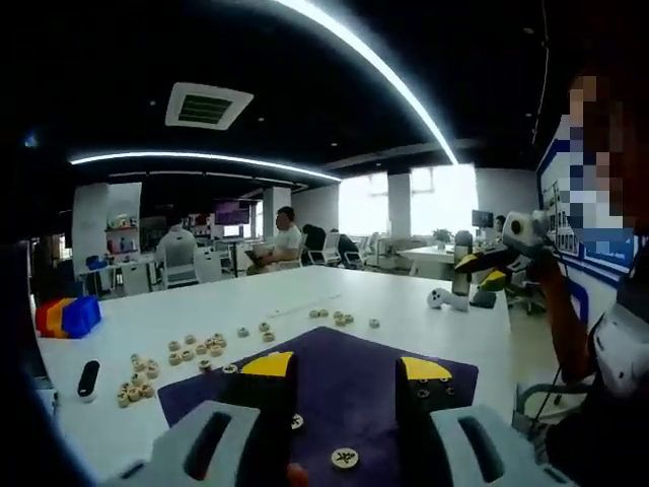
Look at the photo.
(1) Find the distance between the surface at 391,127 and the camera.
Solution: The camera is 301.6 centimetres from the surface at 391,127.
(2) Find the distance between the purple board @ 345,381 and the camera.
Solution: The camera is 29.3 centimetres from the purple board @ 345,381.
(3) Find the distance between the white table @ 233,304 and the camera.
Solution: The camera is 63.5 centimetres from the white table @ 233,304.
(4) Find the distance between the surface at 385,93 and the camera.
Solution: The camera is 204.8 centimetres from the surface at 385,93.
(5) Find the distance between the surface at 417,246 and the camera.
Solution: The camera is 477.8 centimetres from the surface at 417,246.
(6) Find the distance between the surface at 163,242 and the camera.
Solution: The camera is 190.4 centimetres from the surface at 163,242.
